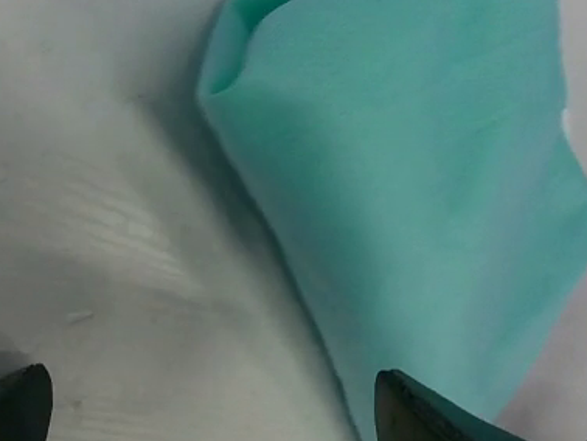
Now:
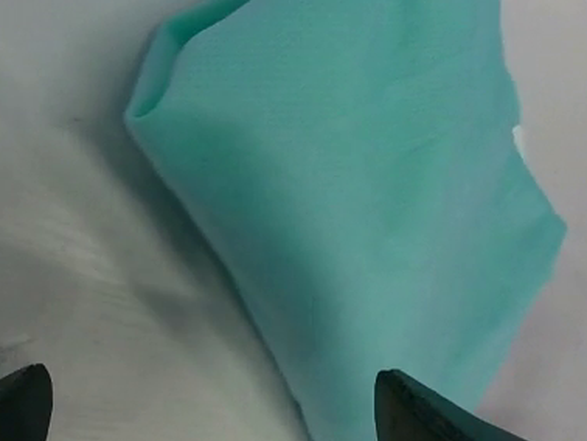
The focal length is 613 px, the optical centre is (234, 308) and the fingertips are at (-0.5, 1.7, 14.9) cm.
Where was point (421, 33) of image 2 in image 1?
[483, 12]
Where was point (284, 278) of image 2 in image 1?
[340, 258]
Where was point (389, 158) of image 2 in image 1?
[446, 139]
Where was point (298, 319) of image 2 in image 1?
[351, 299]
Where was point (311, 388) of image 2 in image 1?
[356, 370]
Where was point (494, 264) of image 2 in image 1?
[539, 249]
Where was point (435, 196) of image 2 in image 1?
[489, 178]
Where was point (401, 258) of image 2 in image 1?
[458, 239]
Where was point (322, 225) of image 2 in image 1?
[380, 205]
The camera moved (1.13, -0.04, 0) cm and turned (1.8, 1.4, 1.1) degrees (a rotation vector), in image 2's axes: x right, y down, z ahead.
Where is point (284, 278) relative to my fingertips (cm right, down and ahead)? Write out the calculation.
In image 1: (340, 258)
Lens distortion: small
With the camera's turn undone = (340, 258) rotated by (-1.8, -1.4, -1.1) degrees = (324, 276)
Shift in x = 324 − 284 = 40 px
Pixels from centre = 324 − 234 = 90 px
Depth = (focal length × move right − pixels from centre × move ahead) ÷ shift = (613 × 1.13 − 90 × 0) ÷ 40 = (692.69 − 0) ÷ 40 = 692.69 ÷ 40 = 17.3 cm
Right of the camera = (x − centre x) × depth ÷ focal length = (284 − 234) × 17.3 ÷ 613 = 1.4 cm
Down from the camera = (y − centre y) × depth ÷ focal length = (278 − 308) × 17.3 ÷ 613 = -0.8 cm
Offset = (right, down, depth) − fingertips = (1.4, -0.8, 17.3) − (-0.5, 1.7, 14.9) = (1.9, -2.5, 2.4) cm
Between the fingers? no
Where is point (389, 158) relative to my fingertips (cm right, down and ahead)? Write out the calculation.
In image 1: (446, 139)
Lens distortion: small
With the camera's turn undone = (446, 139) rotated by (-1.8, -1.4, -1.1) degrees = (425, 157)
Shift in x = 425 − 389 = 36 px
Pixels from centre = 425 − 234 = 191 px
Depth = (focal length × move right − pixels from centre × move ahead) ÷ shift = (613 × 1.13 − 191 × 0) ÷ 36 = (692.69 − 0) ÷ 36 = 692.69 ÷ 36 = 19.2 cm
Right of the camera = (x − centre x) × depth ÷ focal length = (389 − 234) × 19.2 ÷ 613 = 4.9 cm
Down from the camera = (y − centre y) × depth ÷ focal length = (158 − 308) × 19.2 ÷ 613 = -4.7 cm
Offset = (right, down, depth) − fingertips = (4.9, -4.7, 19.2) − (-0.5, 1.7, 14.9) = (5.4, -6.4, 4.3) cm
Between the fingers? no
